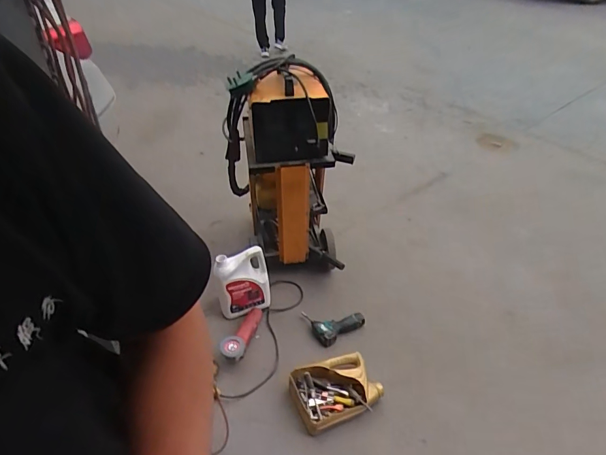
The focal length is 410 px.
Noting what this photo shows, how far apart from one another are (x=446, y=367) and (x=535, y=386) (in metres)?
0.306

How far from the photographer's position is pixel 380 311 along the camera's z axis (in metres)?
1.801

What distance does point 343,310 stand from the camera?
5.887 feet

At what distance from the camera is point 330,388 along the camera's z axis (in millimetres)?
1421

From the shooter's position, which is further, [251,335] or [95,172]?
[251,335]

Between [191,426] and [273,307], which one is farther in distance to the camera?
[273,307]

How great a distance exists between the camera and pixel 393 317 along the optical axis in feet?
5.820

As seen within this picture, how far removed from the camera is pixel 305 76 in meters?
1.529

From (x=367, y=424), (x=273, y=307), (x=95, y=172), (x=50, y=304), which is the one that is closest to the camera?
(x=50, y=304)

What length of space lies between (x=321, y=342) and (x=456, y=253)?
847mm

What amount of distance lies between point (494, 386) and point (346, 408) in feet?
1.811

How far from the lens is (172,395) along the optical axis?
0.324 metres

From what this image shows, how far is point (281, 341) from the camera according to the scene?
1.641 metres

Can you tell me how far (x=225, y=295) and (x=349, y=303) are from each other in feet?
1.802

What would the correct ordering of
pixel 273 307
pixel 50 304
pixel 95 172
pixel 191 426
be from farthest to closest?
pixel 273 307, pixel 191 426, pixel 95 172, pixel 50 304

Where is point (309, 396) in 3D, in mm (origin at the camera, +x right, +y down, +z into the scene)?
(21, 580, 1408)

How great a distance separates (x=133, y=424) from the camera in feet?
1.021

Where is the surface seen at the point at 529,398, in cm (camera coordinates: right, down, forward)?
(79.1, 59.7, 143.3)

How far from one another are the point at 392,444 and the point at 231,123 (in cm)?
133.6

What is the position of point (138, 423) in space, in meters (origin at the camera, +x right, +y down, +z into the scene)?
(-0.125, 0.150, 0.313)

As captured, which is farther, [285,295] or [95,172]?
[285,295]

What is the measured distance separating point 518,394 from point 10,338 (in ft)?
5.381

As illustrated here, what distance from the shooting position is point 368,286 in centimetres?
189.5
